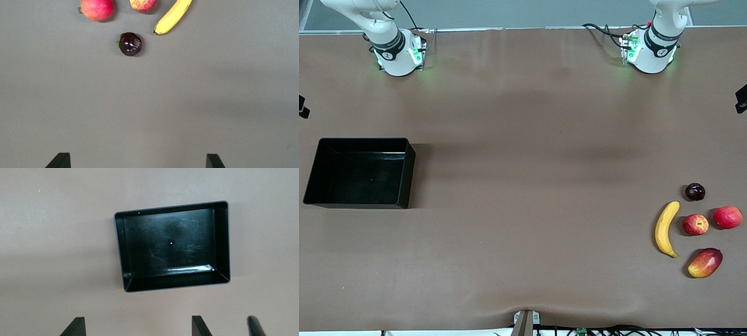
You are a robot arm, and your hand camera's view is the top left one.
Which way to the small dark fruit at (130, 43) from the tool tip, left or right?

Left, as far as I can tell.

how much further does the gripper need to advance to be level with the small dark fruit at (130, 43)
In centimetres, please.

42.2 cm along the approach axis.

